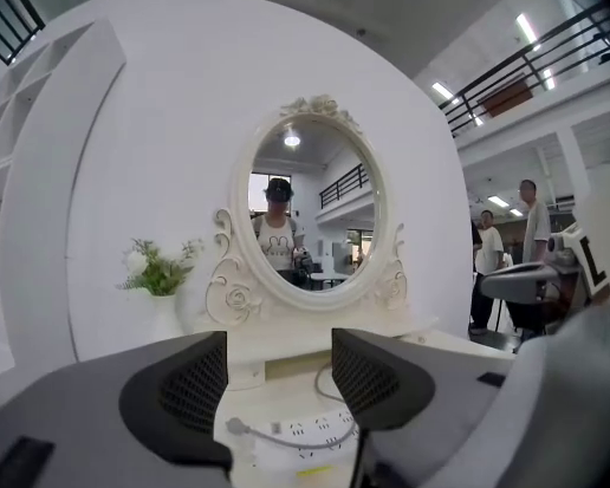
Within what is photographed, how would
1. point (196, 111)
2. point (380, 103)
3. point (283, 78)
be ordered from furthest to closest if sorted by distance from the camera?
point (380, 103), point (283, 78), point (196, 111)

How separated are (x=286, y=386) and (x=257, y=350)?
0.113 metres

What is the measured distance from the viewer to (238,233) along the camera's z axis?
1.408ft

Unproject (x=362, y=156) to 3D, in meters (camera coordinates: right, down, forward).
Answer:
(0.220, -0.324, 0.622)

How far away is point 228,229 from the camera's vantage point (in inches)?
16.76

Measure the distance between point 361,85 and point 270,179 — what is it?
665mm

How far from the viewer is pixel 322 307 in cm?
49.4

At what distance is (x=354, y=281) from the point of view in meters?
0.558

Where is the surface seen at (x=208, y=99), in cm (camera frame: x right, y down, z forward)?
(-30.3, -48.2, 43.5)

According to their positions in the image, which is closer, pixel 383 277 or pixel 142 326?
pixel 142 326

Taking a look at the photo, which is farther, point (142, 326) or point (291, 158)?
point (291, 158)

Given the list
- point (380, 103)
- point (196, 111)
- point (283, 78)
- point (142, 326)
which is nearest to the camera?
point (142, 326)

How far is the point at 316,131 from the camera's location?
57.2 centimetres

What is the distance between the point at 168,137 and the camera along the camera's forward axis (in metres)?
0.394

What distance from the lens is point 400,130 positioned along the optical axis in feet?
2.302

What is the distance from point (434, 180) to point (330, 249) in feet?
2.213

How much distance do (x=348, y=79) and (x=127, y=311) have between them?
1200mm

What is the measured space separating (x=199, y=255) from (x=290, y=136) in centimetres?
47.0

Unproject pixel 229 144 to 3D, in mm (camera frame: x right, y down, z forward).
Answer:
(-214, -295, 451)

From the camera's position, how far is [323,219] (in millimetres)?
576

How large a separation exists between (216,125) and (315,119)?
1.083 feet

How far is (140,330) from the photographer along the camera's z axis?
1.115 feet
